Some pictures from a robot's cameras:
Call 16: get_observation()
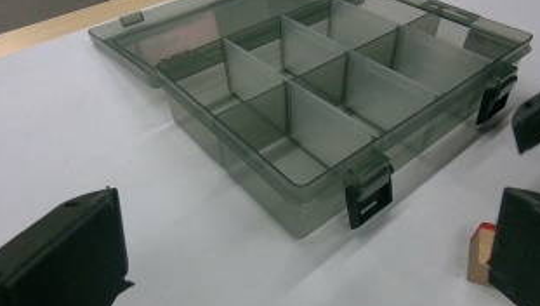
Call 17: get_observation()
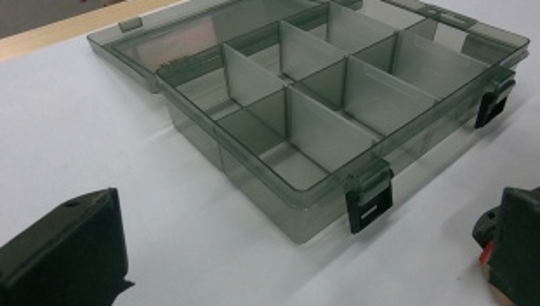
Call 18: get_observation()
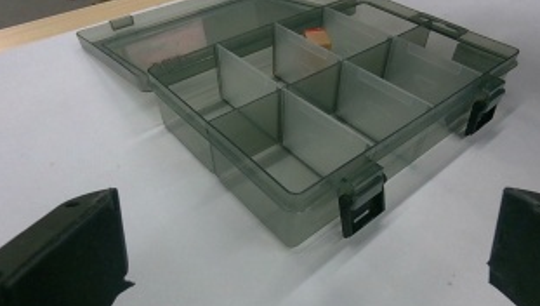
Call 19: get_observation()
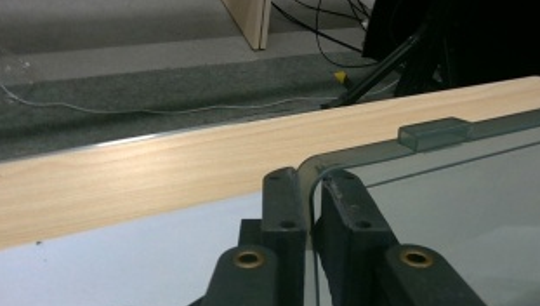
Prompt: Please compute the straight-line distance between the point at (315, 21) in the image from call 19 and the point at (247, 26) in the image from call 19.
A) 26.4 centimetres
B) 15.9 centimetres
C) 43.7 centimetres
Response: C

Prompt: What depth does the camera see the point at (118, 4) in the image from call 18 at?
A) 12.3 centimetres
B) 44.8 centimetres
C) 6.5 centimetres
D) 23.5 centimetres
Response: B

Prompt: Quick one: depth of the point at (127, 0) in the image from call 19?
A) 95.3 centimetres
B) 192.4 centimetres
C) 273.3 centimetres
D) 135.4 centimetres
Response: B

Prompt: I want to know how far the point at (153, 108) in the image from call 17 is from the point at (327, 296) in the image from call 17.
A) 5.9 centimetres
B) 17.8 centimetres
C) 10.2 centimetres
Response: B

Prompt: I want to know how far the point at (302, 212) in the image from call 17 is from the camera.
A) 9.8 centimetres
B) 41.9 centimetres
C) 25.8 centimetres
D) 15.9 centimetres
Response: D

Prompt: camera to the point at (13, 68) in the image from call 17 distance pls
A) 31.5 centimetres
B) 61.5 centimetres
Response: A

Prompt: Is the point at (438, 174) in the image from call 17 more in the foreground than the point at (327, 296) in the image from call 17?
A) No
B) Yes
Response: A

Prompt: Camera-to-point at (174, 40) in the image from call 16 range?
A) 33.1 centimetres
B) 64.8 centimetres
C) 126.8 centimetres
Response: A

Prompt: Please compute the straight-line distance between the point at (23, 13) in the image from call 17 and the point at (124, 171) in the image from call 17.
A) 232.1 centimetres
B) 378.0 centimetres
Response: A

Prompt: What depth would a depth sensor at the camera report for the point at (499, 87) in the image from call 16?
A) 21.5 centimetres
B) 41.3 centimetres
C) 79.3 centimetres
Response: A

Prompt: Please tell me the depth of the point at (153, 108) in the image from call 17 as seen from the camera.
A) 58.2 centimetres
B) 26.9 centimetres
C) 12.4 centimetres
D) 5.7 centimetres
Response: B

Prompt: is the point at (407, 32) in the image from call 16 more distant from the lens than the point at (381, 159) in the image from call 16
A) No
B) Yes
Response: B

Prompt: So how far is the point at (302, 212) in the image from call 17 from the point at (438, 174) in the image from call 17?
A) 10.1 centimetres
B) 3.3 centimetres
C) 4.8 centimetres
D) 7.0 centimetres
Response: A

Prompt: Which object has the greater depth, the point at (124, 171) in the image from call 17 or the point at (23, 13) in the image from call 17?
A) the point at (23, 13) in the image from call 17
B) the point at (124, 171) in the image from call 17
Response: A

